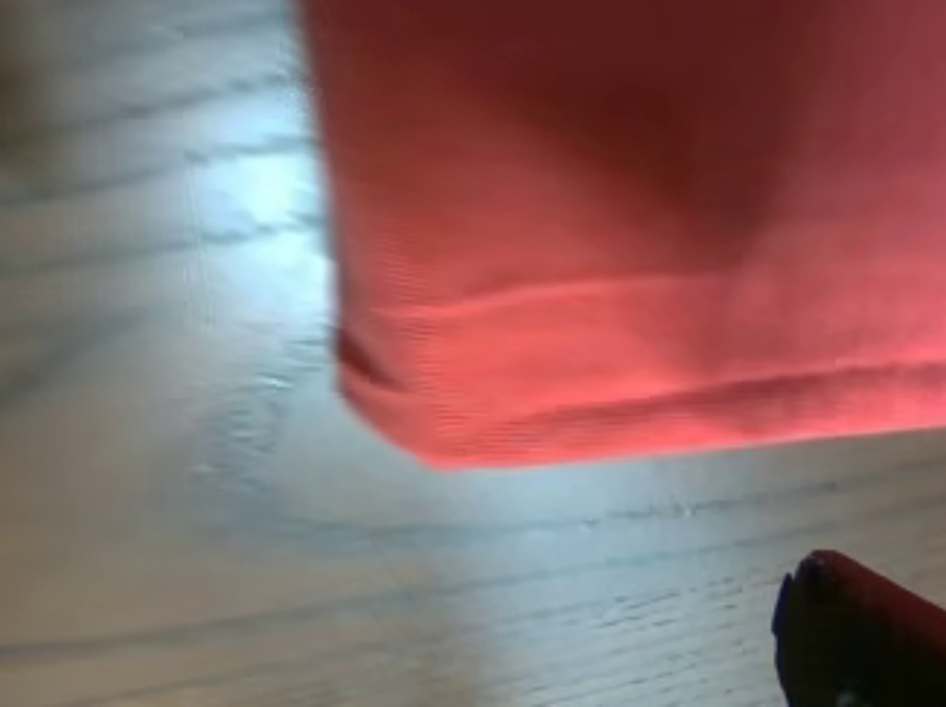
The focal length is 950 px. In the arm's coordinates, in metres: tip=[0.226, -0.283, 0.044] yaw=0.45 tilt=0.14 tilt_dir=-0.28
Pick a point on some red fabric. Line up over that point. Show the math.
Red fabric: at (807, 24)
Going straight down, the gripper lands at: (332, 308)
Offset right in the picture: about 0.062 m
Offset up in the picture: about 0.043 m
Picture right, in the arm's axes = (cos(yaw), sin(yaw)) = (cos(0.45), sin(0.45)) = (0.900, 0.435)
Picture up, in the arm's axes = (-sin(yaw), cos(yaw)) = (-0.435, 0.900)
Move = offset right * picture right + offset up * picture up = 0.062 * (0.900, 0.435) + 0.043 * (-0.435, 0.900) = (0.037, 0.066) m
Goal = tip + move = (0.226, -0.283) + (0.037, 0.066) = (0.263, -0.217) m
Length of the move = sqrt(0.037^2 + 0.066^2) = 0.076 m
Already lined up (within 0.02 m)? 0.076 >= 0.02, so no
